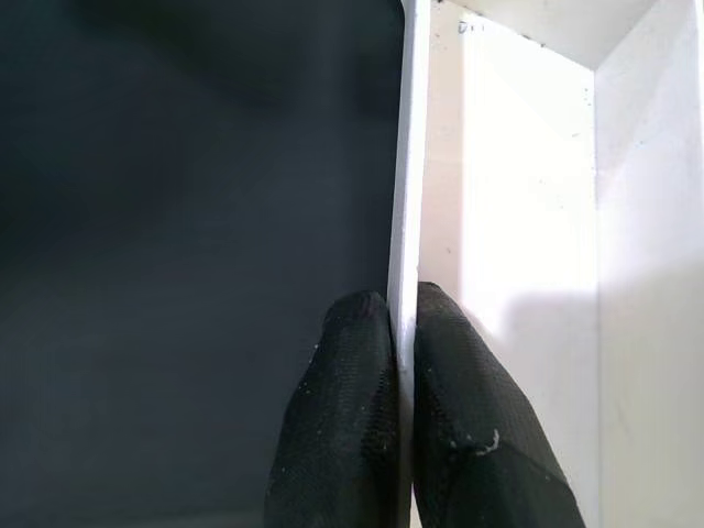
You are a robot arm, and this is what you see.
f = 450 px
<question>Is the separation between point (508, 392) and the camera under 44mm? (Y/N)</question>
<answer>N.</answer>
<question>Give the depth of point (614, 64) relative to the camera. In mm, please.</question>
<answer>Roughly 179mm.</answer>
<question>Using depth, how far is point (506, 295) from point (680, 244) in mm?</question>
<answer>Roughly 54mm.</answer>
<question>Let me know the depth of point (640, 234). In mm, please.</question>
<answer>Roughly 153mm.</answer>
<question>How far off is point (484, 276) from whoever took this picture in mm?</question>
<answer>Roughly 151mm.</answer>
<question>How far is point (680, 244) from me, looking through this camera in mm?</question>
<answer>Roughly 138mm.</answer>
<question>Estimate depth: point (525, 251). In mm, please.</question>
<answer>Roughly 157mm.</answer>
